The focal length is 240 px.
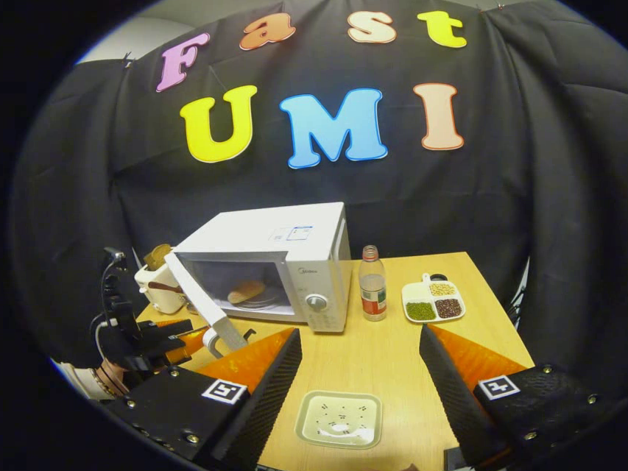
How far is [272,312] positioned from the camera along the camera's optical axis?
1.810ft

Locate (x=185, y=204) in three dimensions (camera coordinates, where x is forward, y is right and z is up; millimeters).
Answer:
(889, -554, 145)

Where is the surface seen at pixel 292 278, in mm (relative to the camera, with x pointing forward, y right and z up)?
(439, -42, -92)

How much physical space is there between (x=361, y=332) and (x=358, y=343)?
0.121 ft

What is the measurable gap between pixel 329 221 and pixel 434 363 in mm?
472

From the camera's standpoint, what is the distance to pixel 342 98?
667 mm

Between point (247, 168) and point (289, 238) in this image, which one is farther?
point (247, 168)

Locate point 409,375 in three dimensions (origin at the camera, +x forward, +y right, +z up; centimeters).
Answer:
(36.2, 17.4, -31.9)

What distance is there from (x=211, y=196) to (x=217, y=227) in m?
0.309

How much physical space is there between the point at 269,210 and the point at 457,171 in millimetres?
660

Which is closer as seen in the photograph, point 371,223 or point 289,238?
point 289,238

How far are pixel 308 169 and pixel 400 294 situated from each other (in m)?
0.547

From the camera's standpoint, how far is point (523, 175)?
559 mm

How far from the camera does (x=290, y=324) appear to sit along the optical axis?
562 millimetres

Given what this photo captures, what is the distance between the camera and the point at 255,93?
0.685m

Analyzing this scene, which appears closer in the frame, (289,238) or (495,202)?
(289,238)

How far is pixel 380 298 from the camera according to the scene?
19.41 inches

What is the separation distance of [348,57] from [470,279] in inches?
37.45

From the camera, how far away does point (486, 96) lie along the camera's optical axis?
54.3cm

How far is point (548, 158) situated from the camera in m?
0.417

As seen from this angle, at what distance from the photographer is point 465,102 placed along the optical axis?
1.916ft
